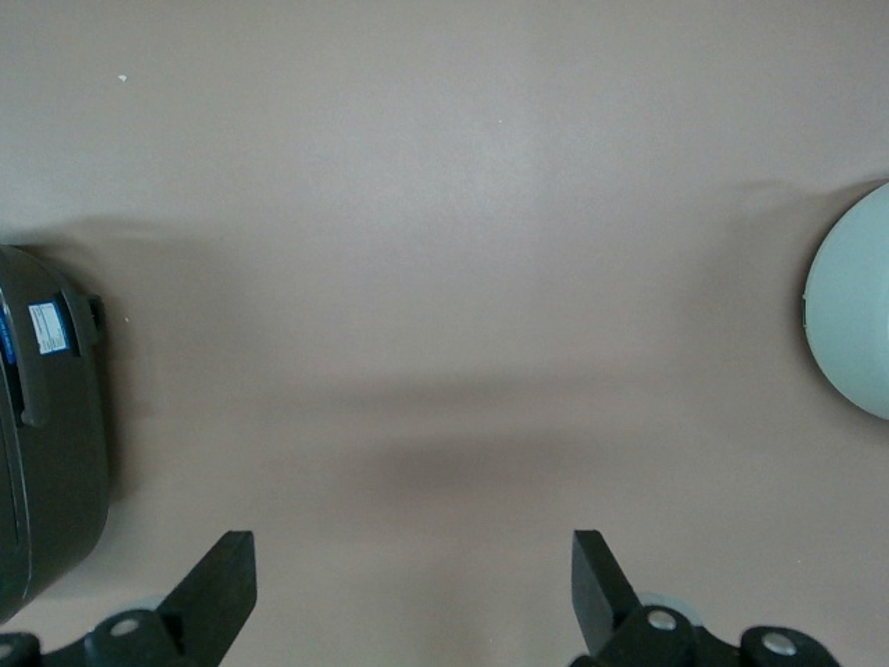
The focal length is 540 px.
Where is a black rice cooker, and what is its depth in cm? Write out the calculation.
Position in the image: (49, 445)
Edge pixels: (54, 270), (54, 581)
Size in pixels = 581 - 270 = 311 px
True size ≈ 29.5 cm
Depth = focal length × true size / size in pixels = 540 × 29.5 / 311 = 51.2 cm
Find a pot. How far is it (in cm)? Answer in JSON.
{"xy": [854, 307], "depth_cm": 45.4}
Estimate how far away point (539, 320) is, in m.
0.557
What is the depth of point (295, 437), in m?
0.587
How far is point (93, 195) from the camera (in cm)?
55.7
